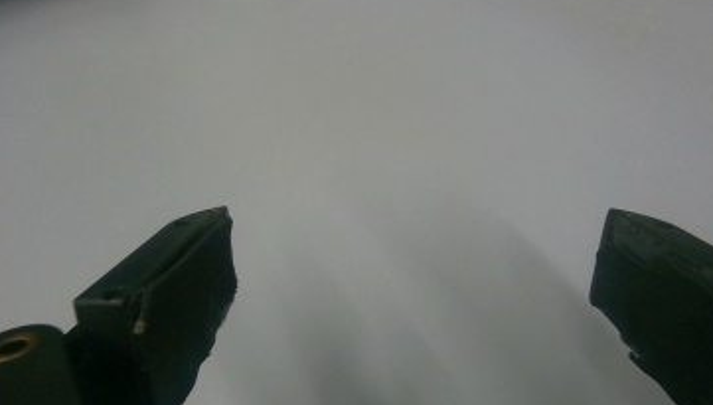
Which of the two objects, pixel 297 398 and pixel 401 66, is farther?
pixel 401 66

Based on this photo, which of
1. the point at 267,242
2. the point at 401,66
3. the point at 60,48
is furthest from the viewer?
the point at 60,48

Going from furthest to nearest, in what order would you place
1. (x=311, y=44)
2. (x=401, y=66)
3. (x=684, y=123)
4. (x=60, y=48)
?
(x=60, y=48) → (x=311, y=44) → (x=401, y=66) → (x=684, y=123)

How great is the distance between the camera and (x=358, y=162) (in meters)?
0.205

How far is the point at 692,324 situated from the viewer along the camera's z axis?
0.215 ft

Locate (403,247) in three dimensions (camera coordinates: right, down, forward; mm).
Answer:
(19, 18, 173)

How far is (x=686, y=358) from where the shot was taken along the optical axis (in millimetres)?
67

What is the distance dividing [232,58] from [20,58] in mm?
145

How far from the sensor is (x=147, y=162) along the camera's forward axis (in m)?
0.216

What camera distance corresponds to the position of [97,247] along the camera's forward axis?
186 mm

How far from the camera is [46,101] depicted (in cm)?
25.6

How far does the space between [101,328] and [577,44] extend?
0.276m

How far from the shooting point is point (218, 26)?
0.293 metres

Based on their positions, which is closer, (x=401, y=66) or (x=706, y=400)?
(x=706, y=400)

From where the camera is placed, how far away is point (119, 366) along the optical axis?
0.064m

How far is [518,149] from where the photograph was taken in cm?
20.2

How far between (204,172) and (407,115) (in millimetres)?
105

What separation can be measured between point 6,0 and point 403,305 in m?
0.395

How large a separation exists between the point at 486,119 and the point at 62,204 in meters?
0.209

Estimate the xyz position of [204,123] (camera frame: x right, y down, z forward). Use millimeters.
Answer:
(-81, -42, 231)

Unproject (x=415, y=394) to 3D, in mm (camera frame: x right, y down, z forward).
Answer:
(19, 63, 139)

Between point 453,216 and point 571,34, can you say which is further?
point 571,34

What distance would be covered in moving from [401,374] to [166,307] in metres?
0.096
